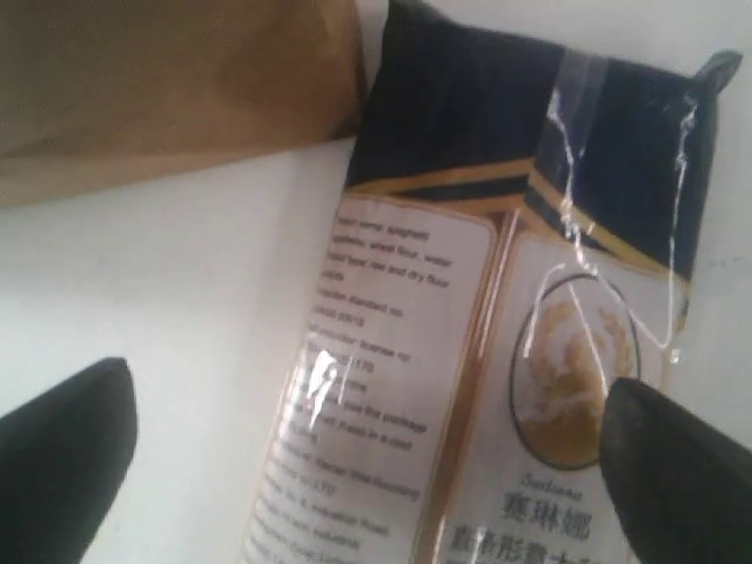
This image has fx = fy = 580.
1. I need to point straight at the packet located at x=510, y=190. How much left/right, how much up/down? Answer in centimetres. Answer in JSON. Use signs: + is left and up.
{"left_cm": -3.1, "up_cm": 4.0}
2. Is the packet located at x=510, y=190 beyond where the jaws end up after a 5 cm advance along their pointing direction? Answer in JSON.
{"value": false}
